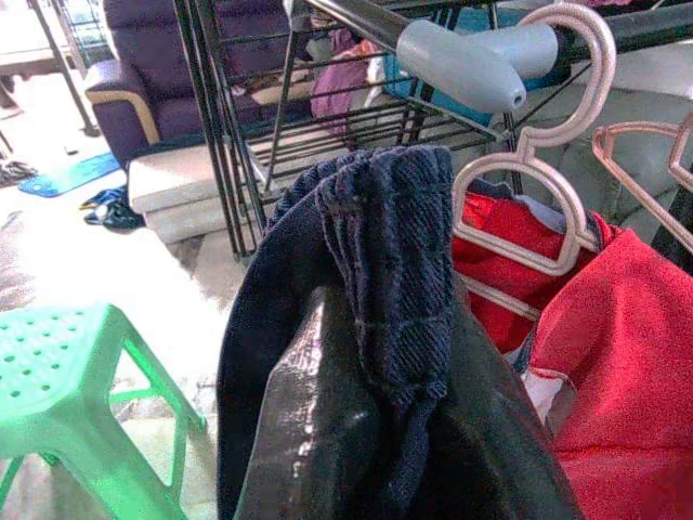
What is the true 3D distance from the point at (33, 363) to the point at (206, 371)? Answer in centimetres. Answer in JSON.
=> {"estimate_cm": 49.2}
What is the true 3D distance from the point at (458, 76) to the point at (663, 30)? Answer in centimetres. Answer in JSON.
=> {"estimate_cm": 10.7}
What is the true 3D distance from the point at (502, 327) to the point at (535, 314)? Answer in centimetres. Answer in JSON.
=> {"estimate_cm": 2.6}
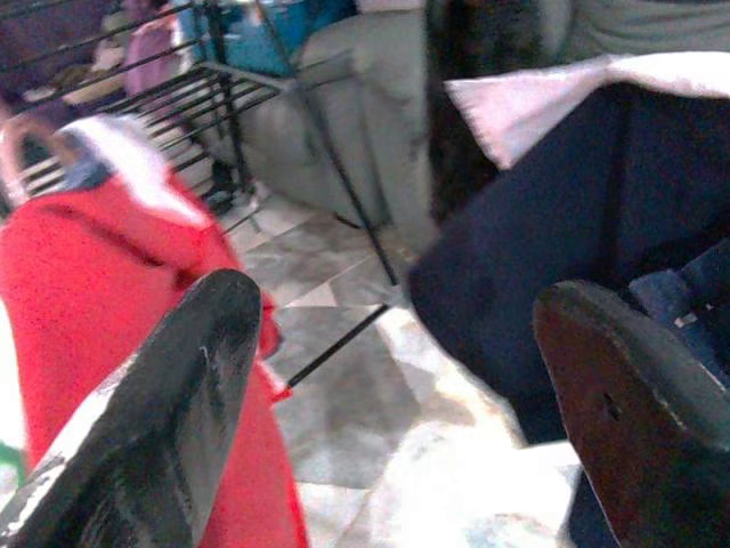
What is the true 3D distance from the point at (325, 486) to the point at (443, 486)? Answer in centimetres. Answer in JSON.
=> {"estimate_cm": 20.7}
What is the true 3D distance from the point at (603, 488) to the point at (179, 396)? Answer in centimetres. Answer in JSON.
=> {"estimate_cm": 6.7}
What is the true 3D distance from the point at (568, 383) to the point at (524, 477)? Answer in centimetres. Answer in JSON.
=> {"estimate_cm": 79.1}
